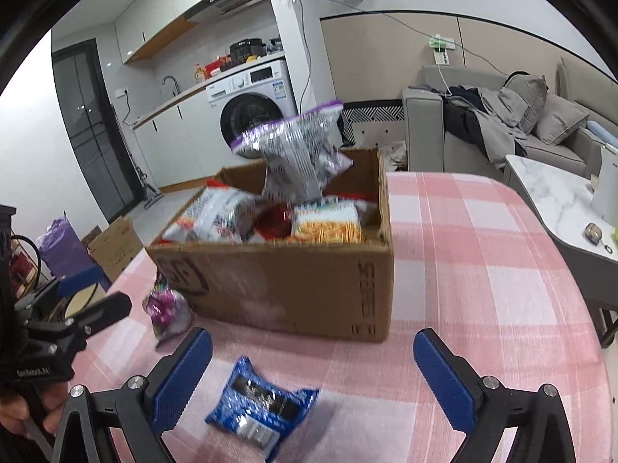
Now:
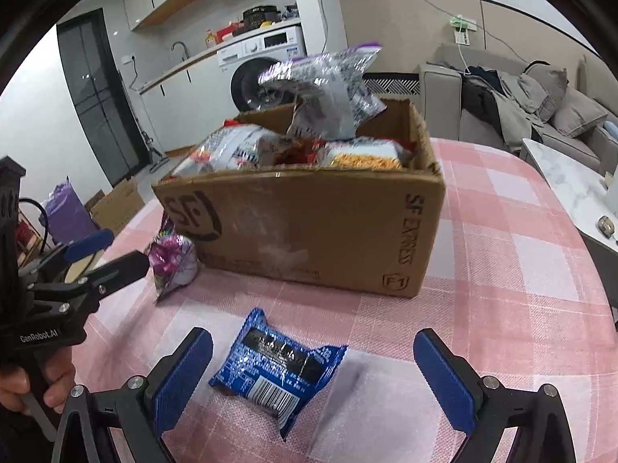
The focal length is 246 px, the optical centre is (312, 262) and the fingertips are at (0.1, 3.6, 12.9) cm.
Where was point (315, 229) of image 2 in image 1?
[286, 291]
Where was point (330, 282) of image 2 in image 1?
[307, 331]
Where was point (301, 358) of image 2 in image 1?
[280, 401]
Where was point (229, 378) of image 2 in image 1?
[221, 417]
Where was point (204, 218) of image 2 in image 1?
[193, 278]
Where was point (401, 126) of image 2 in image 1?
[372, 176]
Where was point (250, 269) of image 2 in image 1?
[237, 319]
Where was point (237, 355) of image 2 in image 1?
[227, 398]
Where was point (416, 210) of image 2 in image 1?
[369, 274]
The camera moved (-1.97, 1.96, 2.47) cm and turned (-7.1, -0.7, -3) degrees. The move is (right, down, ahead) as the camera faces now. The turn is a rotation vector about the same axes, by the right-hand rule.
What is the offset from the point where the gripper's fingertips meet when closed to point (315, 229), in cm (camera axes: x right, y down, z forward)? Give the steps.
Same point in image 1: (286, 291)
Lens distortion: small
Without the rotation = (286, 291) rotated by (7.1, 0.7, 3) degrees = (289, 259)
Disparity in y = 259 - 229 = 30 px
Pixels from centre = 259 - 262 = -3 px
Depth = (focal length * move down - pixels from centre * move ahead) / disparity = (246 * 1.96 - (-3) * 2.47) / 30 = (482.16 - (-7.41)) / 30 = 489.57 / 30 = 16.3 cm
Right of the camera = (x - centre x) * depth / focal length = (315 - 312) * 16.3 / 246 = 0.2 cm
Down from the camera = (y - centre y) * depth / focal length = (229 - 262) * 16.3 / 246 = -2.2 cm
Offset = (right, down, depth) - fingertips = (0.2, -2.2, 16.3) - (0.1, 3.6, 12.9) = (0.1, -5.8, 3.4) cm
Would closing now pinch that exact spot? no
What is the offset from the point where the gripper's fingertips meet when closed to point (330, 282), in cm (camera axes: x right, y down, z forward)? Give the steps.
Same point in image 1: (307, 331)
Lens distortion: small
Without the rotation = (307, 331) rotated by (7.1, 0.7, 3) degrees = (307, 299)
Disparity in x = 307 - 330 = -23 px
Pixels from centre = 307 - 312 = -5 px
Depth = (focal length * move right - pixels from centre * move ahead) / disparity = (246 * (-1.97) - (-5) * 2.47) / (-23) = (-484.62 - (-12.35)) / (-23) = -472.27 / (-23) = 20.5 cm
Right of the camera = (x - centre x) * depth / focal length = (330 - 312) * 20.5 / 246 = 1.5 cm
Down from the camera = (y - centre y) * depth / focal length = (282 - 262) * 20.5 / 246 = 1.7 cm
Offset = (right, down, depth) - fingertips = (1.5, 1.7, 20.5) - (0.1, 3.6, 12.9) = (1.4, -1.9, 7.6) cm
Would closing now pinch that exact spot? no
